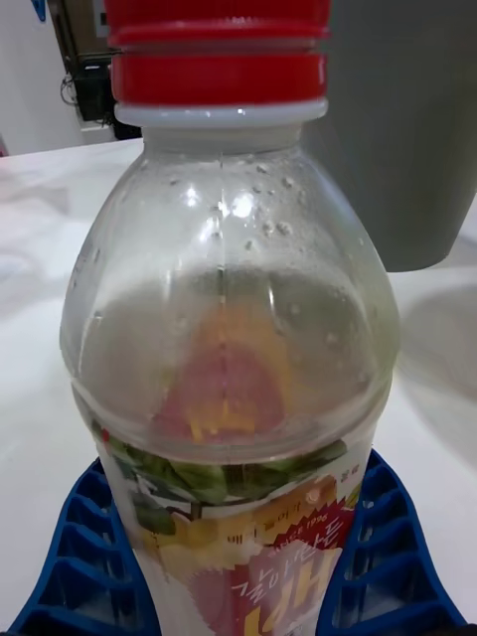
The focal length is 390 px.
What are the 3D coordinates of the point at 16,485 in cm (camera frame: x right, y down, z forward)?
(-12.0, 9.1, 21.2)

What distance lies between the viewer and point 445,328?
12.00 inches

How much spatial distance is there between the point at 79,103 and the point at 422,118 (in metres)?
2.55

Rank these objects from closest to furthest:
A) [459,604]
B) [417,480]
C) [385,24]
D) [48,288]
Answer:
[459,604], [417,480], [385,24], [48,288]

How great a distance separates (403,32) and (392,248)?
165 millimetres

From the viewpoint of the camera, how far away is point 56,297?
0.36 meters

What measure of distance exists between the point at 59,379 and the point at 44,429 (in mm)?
44

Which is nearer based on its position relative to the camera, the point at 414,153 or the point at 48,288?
the point at 414,153

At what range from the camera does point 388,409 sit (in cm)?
24.5

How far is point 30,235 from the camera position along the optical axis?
0.47m

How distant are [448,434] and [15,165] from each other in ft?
2.62

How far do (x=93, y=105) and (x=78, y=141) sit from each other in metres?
0.24

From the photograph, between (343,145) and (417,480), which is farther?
(343,145)

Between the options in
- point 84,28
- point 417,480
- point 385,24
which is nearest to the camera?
point 417,480

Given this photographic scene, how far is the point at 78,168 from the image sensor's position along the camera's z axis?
68.7 centimetres

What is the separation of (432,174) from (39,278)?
37.0 centimetres

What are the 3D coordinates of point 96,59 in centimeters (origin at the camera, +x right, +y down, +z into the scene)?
(-77.6, -148.0, 217.7)

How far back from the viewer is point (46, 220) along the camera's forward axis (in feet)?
1.66

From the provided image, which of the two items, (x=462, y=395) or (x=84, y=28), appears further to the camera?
(x=84, y=28)

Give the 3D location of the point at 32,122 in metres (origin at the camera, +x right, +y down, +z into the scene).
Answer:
(-1.164, -1.143, 2.223)

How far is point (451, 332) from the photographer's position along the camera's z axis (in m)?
0.30

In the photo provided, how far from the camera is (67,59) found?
2.12 m

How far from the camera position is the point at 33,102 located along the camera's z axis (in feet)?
7.12
